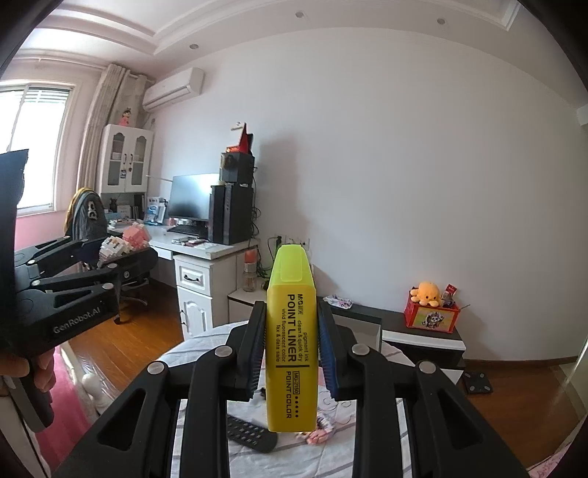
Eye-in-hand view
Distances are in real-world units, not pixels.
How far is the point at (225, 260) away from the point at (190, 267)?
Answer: 0.21 meters
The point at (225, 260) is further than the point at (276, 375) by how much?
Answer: 1.20 meters
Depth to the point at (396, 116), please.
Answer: 1.18 meters
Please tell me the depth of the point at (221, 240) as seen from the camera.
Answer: 1.38 meters
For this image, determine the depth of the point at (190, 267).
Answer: 1.22 meters
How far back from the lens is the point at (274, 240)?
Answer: 1.61 meters
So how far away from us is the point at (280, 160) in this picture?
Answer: 1.51 meters
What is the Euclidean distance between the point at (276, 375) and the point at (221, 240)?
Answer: 1.36 meters
